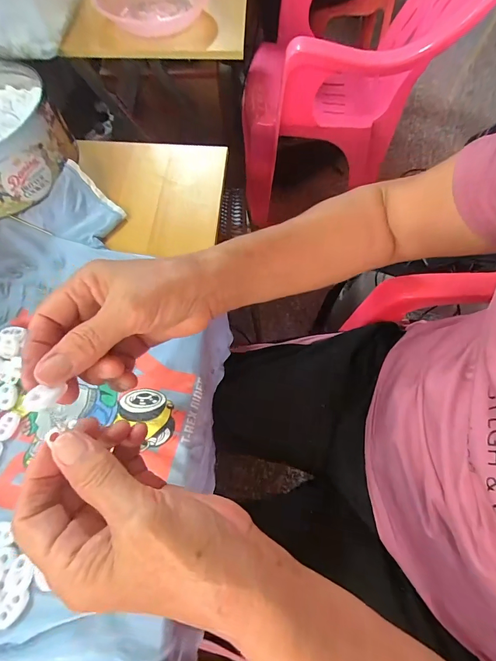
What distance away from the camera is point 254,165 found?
0.909 meters

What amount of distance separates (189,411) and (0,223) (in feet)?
0.998

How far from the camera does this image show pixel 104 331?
0.647 feet

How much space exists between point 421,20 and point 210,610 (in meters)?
1.042

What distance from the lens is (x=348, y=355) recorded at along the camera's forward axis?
0.425 m

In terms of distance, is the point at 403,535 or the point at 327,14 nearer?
the point at 403,535

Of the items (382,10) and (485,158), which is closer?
(485,158)

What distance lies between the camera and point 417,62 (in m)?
0.567

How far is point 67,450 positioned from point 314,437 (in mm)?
291

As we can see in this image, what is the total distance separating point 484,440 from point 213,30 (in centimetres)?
68.1

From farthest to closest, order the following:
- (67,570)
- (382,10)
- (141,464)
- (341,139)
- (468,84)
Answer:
(468,84) > (382,10) > (341,139) > (141,464) > (67,570)

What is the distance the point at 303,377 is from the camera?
1.381 feet

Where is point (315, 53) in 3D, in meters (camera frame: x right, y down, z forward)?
(0.124, -0.507, 0.566)

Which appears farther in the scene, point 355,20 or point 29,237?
point 355,20

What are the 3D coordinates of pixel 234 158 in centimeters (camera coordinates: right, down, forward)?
(-5.7, -71.0, 130.1)

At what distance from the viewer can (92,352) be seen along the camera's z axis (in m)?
0.196

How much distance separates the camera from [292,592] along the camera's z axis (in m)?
0.179

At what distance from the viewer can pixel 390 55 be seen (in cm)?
56.3

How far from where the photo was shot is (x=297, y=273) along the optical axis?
300mm

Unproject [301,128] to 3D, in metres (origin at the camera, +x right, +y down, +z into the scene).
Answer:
(0.127, -0.484, 0.751)

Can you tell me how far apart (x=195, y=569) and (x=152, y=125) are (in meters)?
1.333

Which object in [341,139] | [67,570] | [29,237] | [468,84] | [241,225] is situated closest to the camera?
[67,570]

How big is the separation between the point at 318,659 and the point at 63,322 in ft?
0.746
